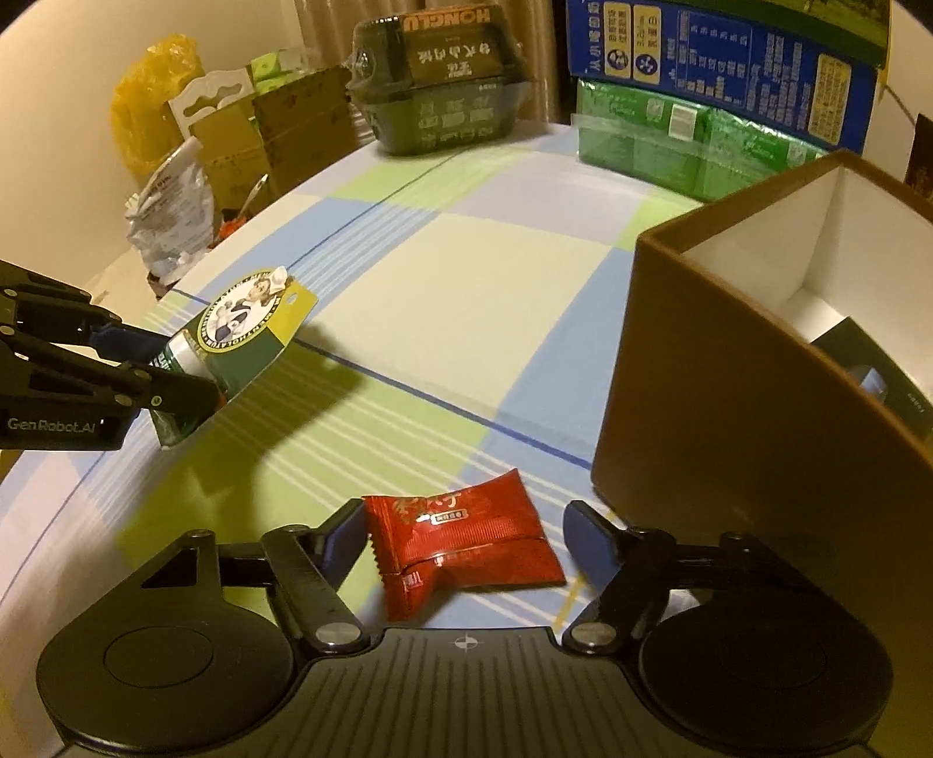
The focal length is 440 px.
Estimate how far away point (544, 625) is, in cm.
14.5
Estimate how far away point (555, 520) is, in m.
0.172
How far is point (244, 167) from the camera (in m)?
0.863
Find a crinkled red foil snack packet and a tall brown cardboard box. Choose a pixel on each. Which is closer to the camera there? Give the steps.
Crinkled red foil snack packet: pixel (461, 548), depth ≈ 14.8 cm
Tall brown cardboard box: pixel (700, 379), depth ≈ 9.2 cm
Comparison: 9.2 < 14.8
Closer: tall brown cardboard box
